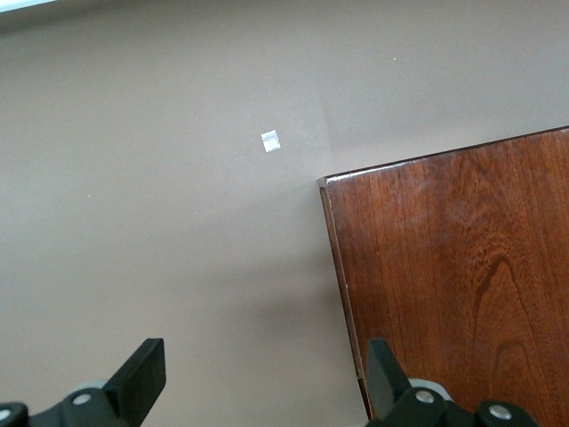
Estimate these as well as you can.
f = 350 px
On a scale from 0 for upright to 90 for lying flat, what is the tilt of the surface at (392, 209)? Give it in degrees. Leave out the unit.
90
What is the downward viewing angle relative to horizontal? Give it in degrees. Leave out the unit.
85
